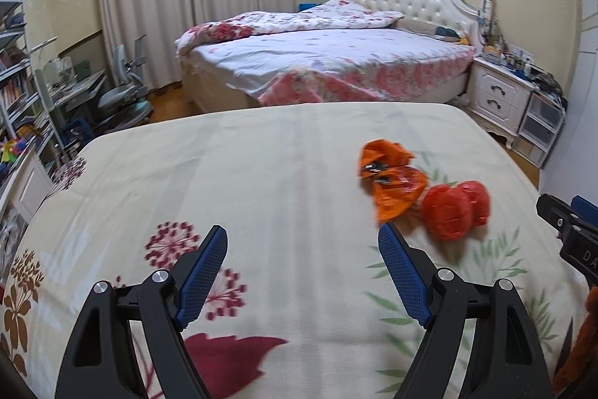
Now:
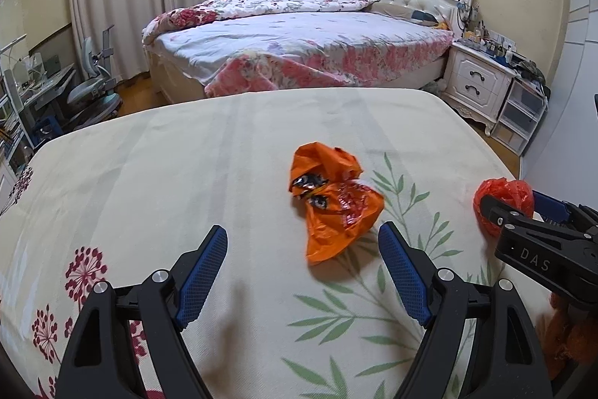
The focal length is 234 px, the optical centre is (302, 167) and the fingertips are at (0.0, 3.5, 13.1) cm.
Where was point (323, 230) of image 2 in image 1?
[388, 200]
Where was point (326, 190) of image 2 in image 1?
[390, 171]
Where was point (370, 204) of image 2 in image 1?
[421, 181]
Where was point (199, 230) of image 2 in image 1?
[288, 205]
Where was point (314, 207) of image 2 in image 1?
[381, 184]
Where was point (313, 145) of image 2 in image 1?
[378, 141]
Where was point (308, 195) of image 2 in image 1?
[376, 176]
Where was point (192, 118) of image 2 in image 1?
[260, 121]
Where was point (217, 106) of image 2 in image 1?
[281, 113]
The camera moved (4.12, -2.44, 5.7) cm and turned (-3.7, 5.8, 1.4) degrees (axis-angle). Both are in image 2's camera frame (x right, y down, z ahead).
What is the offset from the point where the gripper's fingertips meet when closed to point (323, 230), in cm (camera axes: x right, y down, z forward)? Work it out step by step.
Match in image 1: (388, 200)
Lens distortion: small
Corrected for the turn = (388, 200) rotated by (3.7, -5.8, -1.4) degrees = (362, 182)
Parallax in y = 182 - 230 = -48 px
Pixels from centre = 182 - 167 = 15 px
Depth = (focal length * move down - pixels from centre * move ahead) / parallax = (234 * (-2.44) - 15 * 5.7) / (-48) = (-570.96 - 85.5) / (-48) = -656.46 / (-48) = 13.7 cm
Right of the camera = (x - centre x) * depth / focal length = (323 - 302) * 13.7 / 234 = 1.2 cm
Down from the camera = (y - centre y) * depth / focal length = (230 - 167) * 13.7 / 234 = 3.7 cm
Offset = (right, down, depth) - fingertips = (1.2, 3.7, 13.7) - (0.0, 3.5, 13.1) = (1.2, 0.2, 0.6) cm
Is that point where the fingertips would close? maybe
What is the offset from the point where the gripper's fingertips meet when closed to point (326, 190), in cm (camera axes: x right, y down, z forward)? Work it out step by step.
Match in image 1: (390, 171)
Lens distortion: too large to triangulate
Depth by eye ≈ 14.1 cm
Right of the camera = (x - centre x) * depth / focal length = (326 - 302) * 14.1 / 234 = 1.4 cm
Down from the camera = (y - centre y) * depth / focal length = (190 - 167) * 14.1 / 234 = 1.4 cm
Offset = (right, down, depth) - fingertips = (1.4, 1.4, 14.1) - (0.0, 3.5, 13.1) = (1.4, -2.1, 1.0) cm
Is that point where the fingertips would close? no
